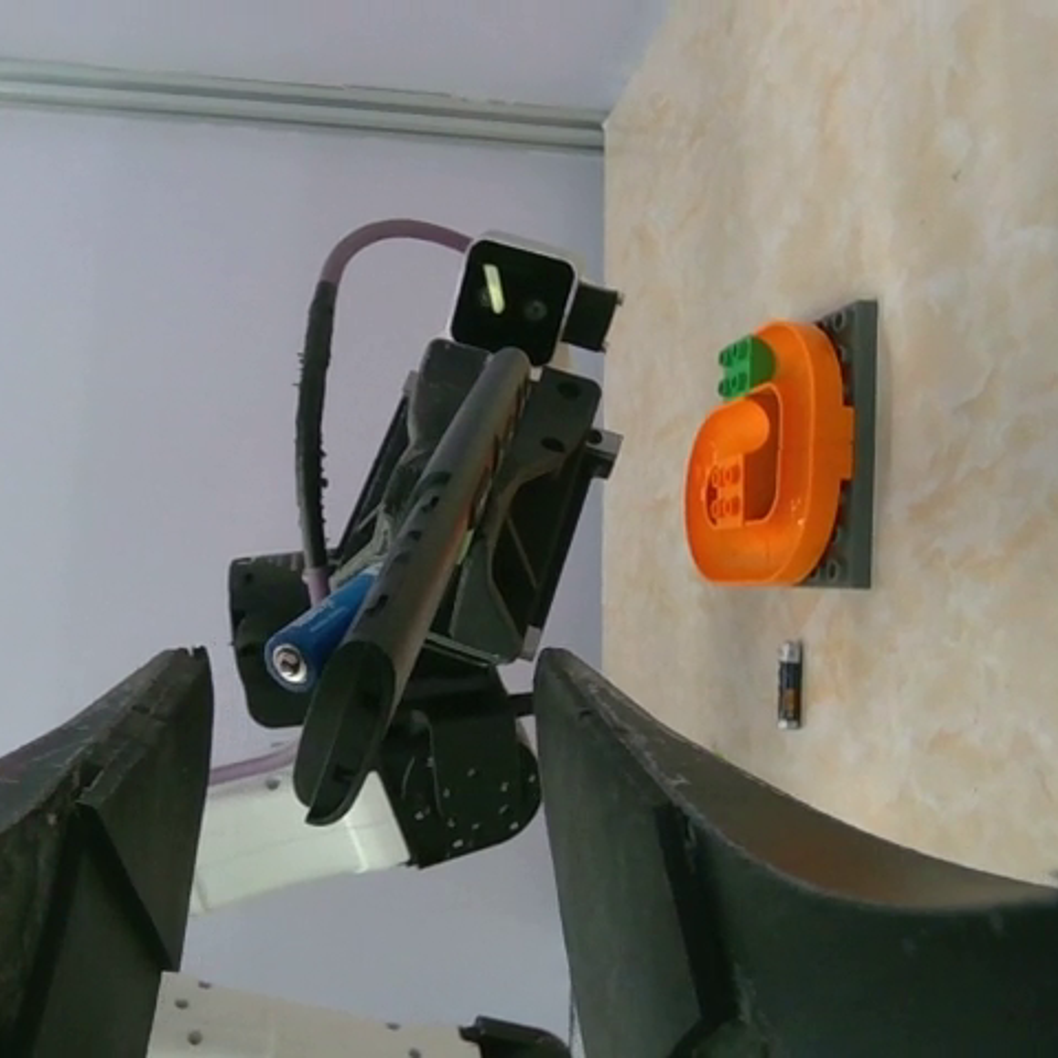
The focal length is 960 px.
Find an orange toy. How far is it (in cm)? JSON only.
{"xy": [772, 450], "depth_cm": 47.7}
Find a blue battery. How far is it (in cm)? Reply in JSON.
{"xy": [298, 649], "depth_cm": 15.4}
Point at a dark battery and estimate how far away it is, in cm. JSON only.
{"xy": [792, 649], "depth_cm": 46.8}
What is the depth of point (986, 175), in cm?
35.3
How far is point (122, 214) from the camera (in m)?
0.873
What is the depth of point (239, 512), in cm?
84.1
